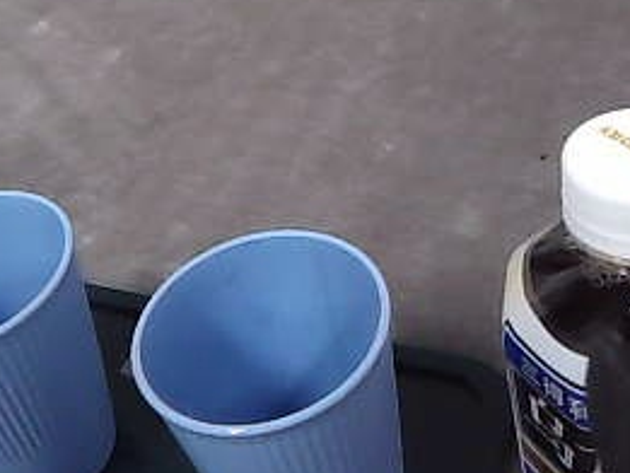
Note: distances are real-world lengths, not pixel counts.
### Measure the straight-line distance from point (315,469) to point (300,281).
Roughly 2.8 in.

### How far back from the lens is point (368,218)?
Roughly 20.9 in.

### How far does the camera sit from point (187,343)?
Roughly 14.7 in.

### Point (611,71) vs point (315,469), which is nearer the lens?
Point (315,469).

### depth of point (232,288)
Roughly 15.0 in.

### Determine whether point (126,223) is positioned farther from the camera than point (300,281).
Yep.

